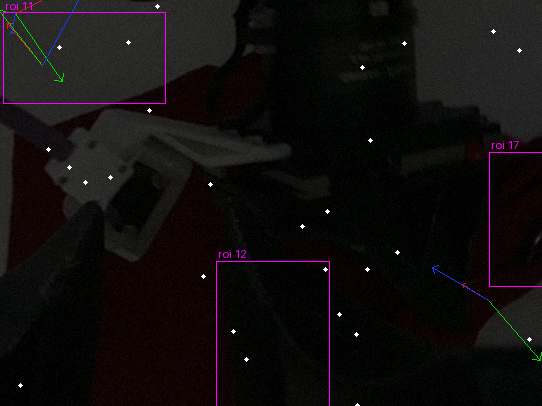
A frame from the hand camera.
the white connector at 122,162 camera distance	22.0 cm
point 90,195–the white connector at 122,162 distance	1.5 cm
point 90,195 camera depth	22.2 cm
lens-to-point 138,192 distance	22.6 cm
